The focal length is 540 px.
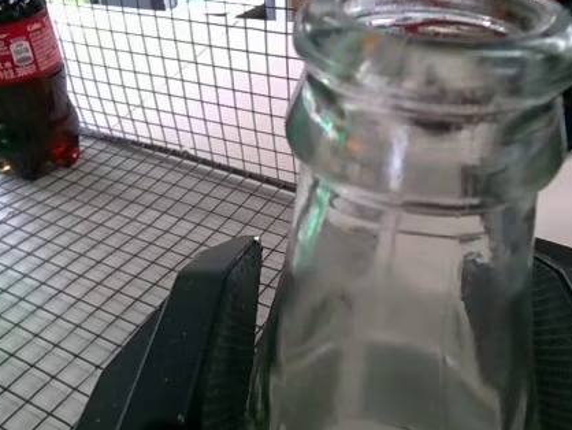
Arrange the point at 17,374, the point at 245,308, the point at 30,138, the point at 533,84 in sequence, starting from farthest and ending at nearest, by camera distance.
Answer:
the point at 30,138 → the point at 17,374 → the point at 245,308 → the point at 533,84

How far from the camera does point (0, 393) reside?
232mm

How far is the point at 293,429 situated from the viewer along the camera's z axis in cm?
7.9

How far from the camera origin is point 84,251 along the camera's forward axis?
307 millimetres

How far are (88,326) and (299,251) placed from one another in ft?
0.686

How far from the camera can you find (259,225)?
12.84 inches

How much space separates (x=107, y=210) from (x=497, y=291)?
0.990 feet

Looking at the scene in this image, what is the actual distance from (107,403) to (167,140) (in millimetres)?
362

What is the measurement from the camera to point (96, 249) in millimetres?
307

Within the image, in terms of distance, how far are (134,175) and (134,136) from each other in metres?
0.057

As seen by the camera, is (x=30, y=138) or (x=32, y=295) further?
(x=30, y=138)

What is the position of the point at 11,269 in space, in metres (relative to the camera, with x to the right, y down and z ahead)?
(-0.144, 0.029, 0.296)

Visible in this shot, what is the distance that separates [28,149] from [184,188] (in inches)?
3.98

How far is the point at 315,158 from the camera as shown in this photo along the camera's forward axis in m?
0.075

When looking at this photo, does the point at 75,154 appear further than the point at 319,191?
Yes

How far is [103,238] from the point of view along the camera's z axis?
0.316m

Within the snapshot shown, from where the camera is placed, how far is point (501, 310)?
72mm

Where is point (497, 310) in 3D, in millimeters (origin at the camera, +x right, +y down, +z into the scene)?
(29, 13, 72)

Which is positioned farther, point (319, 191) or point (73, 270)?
point (73, 270)

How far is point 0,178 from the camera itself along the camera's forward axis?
0.372 m

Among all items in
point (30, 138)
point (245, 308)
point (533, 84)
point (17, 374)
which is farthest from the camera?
point (30, 138)

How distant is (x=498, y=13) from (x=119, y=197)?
12.06 inches

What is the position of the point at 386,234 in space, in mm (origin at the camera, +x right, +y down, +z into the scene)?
(14, 3, 72)
